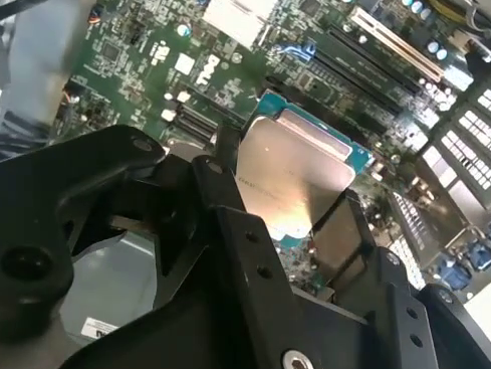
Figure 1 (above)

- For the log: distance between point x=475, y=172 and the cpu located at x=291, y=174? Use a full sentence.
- As the crow flies, point x=475, y=172 to the cpu located at x=291, y=174 is 0.197 m.
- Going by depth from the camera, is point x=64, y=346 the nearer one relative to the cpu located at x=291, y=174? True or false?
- true
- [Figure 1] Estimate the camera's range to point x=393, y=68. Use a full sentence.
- The distance from the camera to point x=393, y=68 comes out to 0.308 m.
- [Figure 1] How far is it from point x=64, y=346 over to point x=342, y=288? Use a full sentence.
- A string stretched from point x=64, y=346 to point x=342, y=288 would measure 0.081 m.
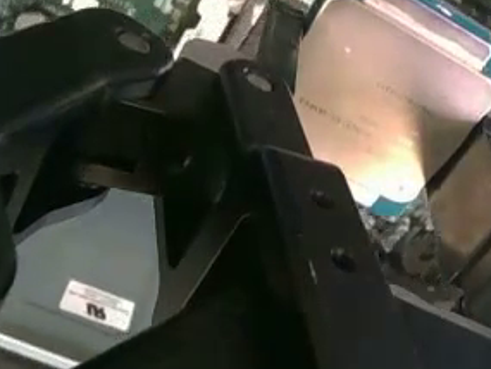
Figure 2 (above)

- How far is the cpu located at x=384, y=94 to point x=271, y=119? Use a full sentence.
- The distance of the cpu located at x=384, y=94 from point x=271, y=119 is about 0.044 m.
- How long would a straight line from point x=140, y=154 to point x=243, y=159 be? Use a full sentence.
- The distance from point x=140, y=154 to point x=243, y=159 is 0.020 m.
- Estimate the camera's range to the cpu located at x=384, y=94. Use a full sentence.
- The camera sees the cpu located at x=384, y=94 at a depth of 0.138 m.
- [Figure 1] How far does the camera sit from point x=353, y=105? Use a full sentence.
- The range from the camera to point x=353, y=105 is 0.327 m.
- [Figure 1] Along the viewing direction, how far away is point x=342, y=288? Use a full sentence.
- Judging by eye, point x=342, y=288 is 0.119 m from the camera.
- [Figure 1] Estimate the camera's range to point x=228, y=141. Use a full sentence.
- From where the picture was taken, point x=228, y=141 is about 0.136 m away.
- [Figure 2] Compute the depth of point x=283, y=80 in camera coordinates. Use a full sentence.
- Point x=283, y=80 sits 0.114 m from the camera.
